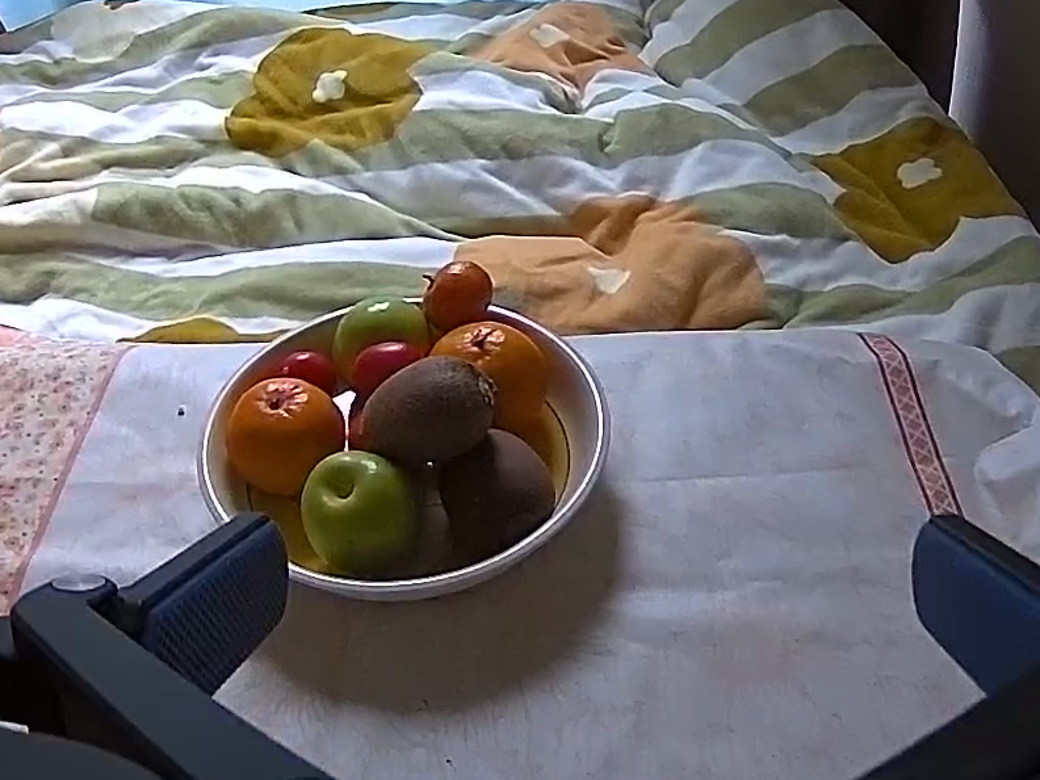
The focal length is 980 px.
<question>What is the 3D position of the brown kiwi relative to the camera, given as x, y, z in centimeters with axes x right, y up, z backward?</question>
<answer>(-6.9, -5.0, -41.5)</answer>
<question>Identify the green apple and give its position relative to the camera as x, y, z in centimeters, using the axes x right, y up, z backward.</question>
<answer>(-9.6, -9.1, -39.4)</answer>
